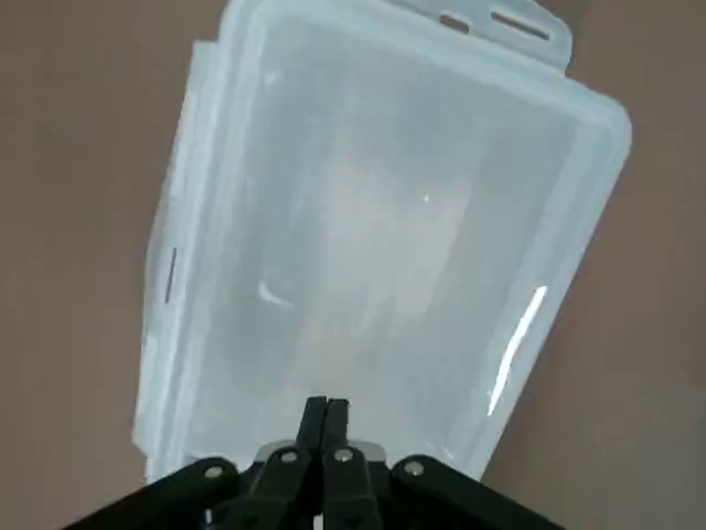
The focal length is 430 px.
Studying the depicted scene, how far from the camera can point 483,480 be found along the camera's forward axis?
35.6cm

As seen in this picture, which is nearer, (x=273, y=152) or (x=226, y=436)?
(x=273, y=152)

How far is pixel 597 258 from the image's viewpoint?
0.983 ft

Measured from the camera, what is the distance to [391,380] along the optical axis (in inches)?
12.06

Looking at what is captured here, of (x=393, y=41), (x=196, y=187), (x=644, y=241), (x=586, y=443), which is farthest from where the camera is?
(x=586, y=443)

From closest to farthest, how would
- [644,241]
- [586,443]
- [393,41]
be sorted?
[393,41] < [644,241] < [586,443]

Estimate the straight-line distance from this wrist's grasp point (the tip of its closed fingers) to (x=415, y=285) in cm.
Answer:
14.6

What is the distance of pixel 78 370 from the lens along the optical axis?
12.65 inches

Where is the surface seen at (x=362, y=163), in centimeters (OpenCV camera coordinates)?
(0.5, -6.3, 26.2)

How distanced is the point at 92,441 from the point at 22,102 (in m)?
0.254

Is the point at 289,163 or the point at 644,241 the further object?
the point at 644,241

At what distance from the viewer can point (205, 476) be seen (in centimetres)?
9.9

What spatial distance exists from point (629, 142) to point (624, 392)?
19.0cm

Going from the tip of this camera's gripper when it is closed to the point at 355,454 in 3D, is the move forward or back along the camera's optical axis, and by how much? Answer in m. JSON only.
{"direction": "back", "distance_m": 0.048}

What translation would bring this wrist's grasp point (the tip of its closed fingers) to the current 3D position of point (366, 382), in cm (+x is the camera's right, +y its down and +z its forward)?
(1.7, 2.8, 15.0)

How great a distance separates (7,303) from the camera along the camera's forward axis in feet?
1.001

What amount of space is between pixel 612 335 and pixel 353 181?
0.741 ft

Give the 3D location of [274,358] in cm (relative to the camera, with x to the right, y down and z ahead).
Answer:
(-5.6, 6.4, 29.9)

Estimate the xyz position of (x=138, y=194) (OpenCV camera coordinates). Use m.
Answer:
(-0.144, -0.048, 0.284)

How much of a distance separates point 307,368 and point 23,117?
24.4 cm

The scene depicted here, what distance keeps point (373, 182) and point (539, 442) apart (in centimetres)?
25.1

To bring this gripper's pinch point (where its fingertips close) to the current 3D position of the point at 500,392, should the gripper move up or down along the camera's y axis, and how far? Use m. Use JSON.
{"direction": "down", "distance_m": 0.040}

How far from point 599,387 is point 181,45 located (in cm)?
38.1

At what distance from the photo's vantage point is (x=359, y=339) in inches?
11.66

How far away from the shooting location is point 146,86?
26.4 cm

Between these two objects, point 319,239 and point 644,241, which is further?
point 644,241

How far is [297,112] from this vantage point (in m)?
0.254
